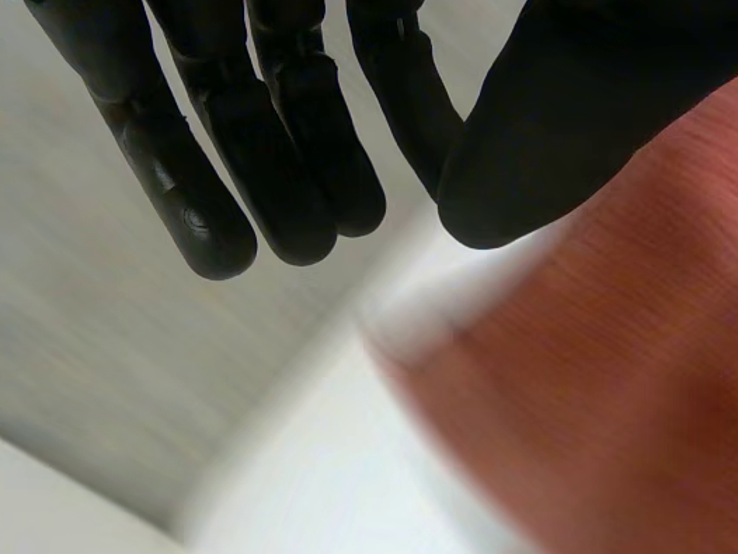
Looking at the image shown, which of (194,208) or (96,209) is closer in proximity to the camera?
(194,208)

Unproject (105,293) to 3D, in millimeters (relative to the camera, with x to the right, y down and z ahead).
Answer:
(-294, 19, 612)

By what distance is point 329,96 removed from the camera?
0.455ft

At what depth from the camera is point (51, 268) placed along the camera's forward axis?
59.1 cm

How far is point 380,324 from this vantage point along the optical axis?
57.0 cm

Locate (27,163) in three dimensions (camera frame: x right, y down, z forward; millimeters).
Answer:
(-357, -119, 567)

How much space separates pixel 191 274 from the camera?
63.6 centimetres

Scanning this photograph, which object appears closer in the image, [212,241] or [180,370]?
[212,241]

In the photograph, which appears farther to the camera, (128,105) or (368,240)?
(368,240)

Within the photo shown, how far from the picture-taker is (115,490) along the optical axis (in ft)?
2.122

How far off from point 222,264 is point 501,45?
68.0cm

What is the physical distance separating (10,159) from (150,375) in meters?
0.276

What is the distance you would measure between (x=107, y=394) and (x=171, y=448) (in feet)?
0.329

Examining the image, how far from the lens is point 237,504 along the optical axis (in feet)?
1.769

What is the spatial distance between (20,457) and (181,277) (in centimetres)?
25.4

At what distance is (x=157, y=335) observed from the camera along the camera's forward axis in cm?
63.6

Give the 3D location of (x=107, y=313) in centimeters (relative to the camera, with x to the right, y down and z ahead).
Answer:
(-29.5, 4.1, 61.6)

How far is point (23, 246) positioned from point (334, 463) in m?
0.405

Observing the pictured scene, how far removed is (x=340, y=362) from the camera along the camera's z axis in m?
0.580

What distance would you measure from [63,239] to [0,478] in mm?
248

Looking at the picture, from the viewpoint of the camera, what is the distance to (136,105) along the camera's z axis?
119 mm
